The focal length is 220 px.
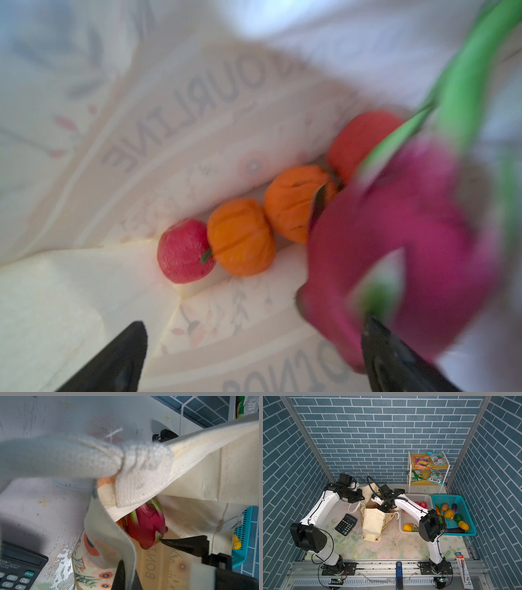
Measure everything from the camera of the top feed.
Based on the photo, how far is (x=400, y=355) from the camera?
0.072m

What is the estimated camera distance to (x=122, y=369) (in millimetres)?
72

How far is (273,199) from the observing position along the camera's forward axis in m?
0.183

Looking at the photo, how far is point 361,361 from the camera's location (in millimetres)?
100

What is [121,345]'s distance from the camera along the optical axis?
0.073m

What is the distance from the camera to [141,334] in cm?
8.5

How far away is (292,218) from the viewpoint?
17.7 centimetres

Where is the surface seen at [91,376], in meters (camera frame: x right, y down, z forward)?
(-0.051, 0.050, 0.061)

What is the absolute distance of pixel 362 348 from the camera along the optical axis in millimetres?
92

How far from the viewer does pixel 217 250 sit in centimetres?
19.2

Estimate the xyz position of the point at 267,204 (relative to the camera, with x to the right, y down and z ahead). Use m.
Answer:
(0.005, 0.007, 0.188)

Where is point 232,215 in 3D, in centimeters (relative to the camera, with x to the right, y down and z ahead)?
(-2.5, 1.7, 19.2)
